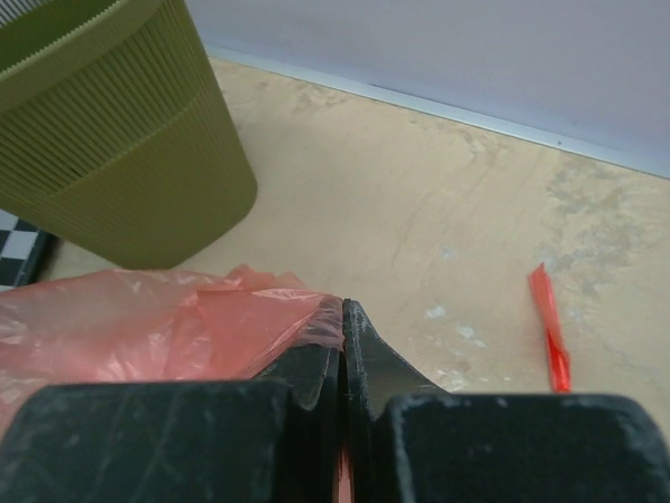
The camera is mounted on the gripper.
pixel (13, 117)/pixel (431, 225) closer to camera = pixel (13, 117)
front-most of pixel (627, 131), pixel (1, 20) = pixel (1, 20)
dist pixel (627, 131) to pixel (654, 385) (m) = 0.292
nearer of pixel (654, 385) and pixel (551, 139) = pixel (654, 385)
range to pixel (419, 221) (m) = 0.514
